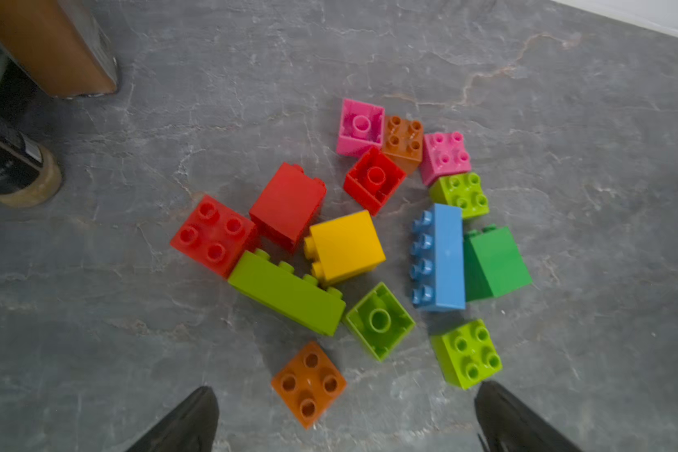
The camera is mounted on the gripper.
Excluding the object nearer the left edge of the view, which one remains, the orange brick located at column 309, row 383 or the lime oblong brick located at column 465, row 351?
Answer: the lime oblong brick
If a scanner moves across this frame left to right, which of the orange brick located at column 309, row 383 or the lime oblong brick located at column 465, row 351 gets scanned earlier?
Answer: the orange brick
